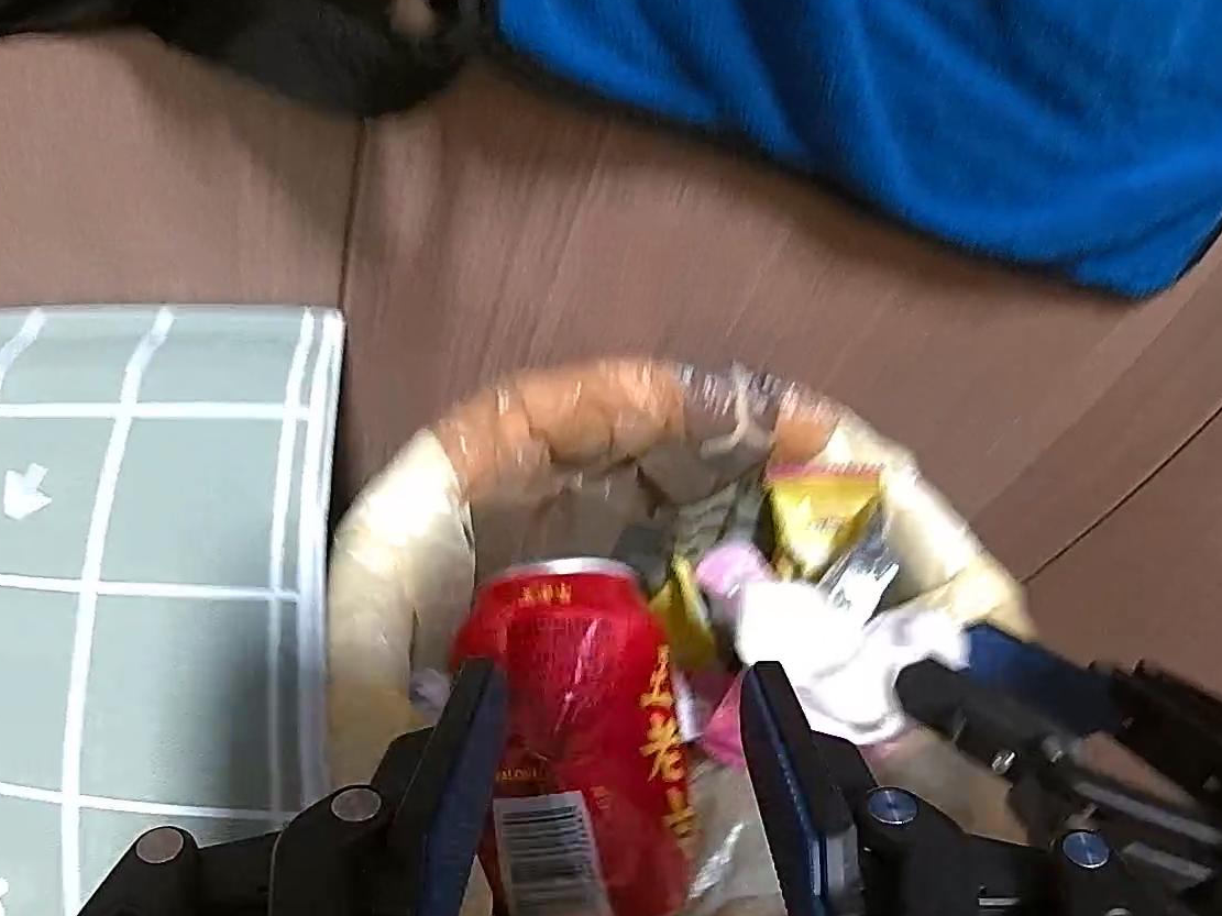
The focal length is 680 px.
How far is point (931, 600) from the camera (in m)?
0.228
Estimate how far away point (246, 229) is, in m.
0.164
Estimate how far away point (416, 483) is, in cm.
18.0
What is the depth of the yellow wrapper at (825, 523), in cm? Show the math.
True span ≈ 3.5 cm
Opposite edges: (772, 523), (866, 523)
Apparent span = 866 − 772 = 94 px
Distance = focal length × true span / apparent span = 680 × 3.5 / 94 = 25.3 cm
